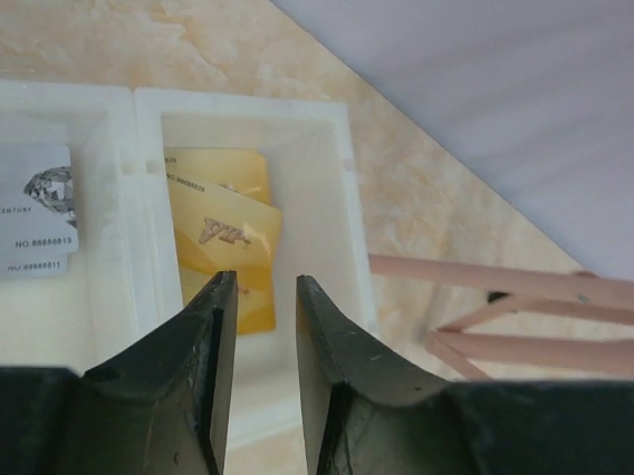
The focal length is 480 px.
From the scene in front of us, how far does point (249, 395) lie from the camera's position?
0.910 feet

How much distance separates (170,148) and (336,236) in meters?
0.106

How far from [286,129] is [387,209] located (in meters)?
0.154

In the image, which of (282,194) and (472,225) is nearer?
(282,194)

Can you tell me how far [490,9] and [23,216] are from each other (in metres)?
0.306

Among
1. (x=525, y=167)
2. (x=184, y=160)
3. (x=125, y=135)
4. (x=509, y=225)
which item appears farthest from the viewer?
(x=509, y=225)

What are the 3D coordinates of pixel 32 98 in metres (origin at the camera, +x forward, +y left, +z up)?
(0.173, 0.109, 0.054)

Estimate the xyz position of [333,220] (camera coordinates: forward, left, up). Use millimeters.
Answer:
(273, -8, 10)

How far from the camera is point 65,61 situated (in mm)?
253

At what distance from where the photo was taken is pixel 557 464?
3.2 centimetres

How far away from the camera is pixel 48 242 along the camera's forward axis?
0.218 m

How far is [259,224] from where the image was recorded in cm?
29.6

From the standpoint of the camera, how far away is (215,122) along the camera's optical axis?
0.230 metres

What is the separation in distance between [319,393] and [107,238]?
15.7 cm

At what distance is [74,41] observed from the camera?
256 millimetres

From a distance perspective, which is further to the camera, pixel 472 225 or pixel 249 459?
pixel 472 225

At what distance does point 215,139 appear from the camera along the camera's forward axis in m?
0.261

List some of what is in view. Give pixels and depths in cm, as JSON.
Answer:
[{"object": "white tray", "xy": [135, 181], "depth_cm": 19.4}]
